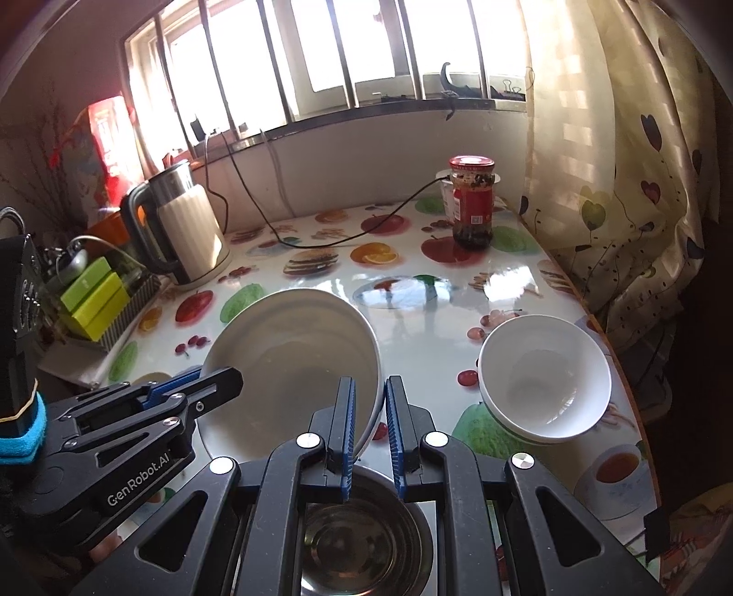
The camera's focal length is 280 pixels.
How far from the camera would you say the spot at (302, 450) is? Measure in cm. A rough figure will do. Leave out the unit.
7
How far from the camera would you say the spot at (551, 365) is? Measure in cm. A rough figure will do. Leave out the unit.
20
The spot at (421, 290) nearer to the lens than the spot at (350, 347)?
no
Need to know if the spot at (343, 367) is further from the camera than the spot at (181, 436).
yes
